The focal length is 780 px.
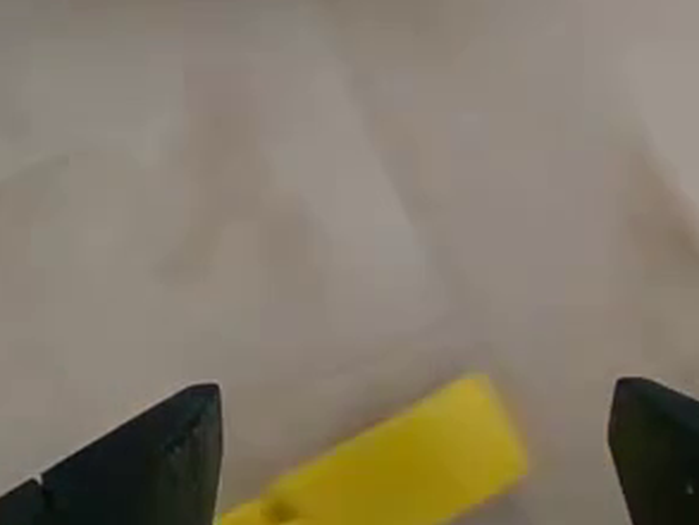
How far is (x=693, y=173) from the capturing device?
0.148 m

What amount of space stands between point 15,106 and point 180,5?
0.036 m

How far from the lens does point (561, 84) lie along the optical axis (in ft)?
0.492

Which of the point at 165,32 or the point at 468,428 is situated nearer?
the point at 468,428

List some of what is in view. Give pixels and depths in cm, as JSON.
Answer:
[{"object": "small yellow stapler", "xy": [349, 502], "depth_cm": 11.8}]

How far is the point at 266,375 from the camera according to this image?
133 millimetres

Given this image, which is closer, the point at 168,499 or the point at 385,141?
the point at 168,499

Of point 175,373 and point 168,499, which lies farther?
point 175,373

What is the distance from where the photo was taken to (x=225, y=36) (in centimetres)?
14.7

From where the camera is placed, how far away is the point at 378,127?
14.5cm

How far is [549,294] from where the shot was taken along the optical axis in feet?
0.461

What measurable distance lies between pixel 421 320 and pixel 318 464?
3.2 cm

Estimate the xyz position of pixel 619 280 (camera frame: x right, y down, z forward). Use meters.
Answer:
(0.049, 0.003, 0.142)

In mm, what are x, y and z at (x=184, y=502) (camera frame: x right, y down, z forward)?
(-19, 27, 87)

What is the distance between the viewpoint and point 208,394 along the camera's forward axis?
0.100 metres

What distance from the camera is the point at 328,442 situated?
0.432 feet

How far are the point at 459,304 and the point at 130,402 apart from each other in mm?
60
